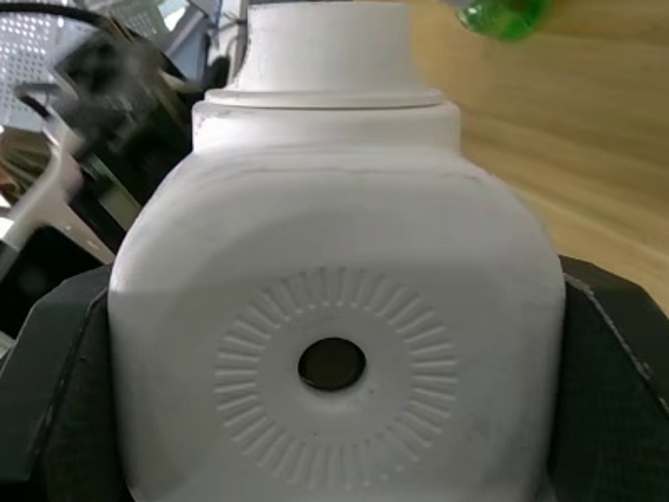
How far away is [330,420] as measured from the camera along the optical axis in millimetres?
84

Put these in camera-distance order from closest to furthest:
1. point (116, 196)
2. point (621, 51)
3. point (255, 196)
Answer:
point (255, 196) < point (116, 196) < point (621, 51)

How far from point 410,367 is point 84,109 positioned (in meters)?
0.151

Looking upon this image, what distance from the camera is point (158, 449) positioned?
0.083 meters

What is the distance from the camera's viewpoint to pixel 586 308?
83mm

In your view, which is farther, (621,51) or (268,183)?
(621,51)

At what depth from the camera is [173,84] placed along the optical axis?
0.204 meters

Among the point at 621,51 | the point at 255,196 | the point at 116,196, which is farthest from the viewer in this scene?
the point at 621,51

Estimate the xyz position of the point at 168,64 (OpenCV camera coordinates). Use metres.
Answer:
(-0.056, -0.062, 0.210)

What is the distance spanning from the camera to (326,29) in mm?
78

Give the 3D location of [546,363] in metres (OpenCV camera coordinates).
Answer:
(0.026, 0.014, 0.085)

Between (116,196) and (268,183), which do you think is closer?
(268,183)

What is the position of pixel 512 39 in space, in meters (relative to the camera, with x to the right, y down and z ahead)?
(0.102, -0.122, 0.379)

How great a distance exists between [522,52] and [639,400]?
35.3 centimetres

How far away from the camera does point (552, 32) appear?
0.368 m

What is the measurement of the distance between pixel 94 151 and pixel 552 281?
15.1 cm

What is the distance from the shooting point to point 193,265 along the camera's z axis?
0.245 feet

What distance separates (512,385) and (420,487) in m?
0.018

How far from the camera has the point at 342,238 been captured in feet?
0.250

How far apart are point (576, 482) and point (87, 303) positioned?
0.064 meters

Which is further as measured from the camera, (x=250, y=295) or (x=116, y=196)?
(x=116, y=196)

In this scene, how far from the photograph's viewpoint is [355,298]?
7.9 cm

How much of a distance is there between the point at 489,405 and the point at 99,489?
0.048m
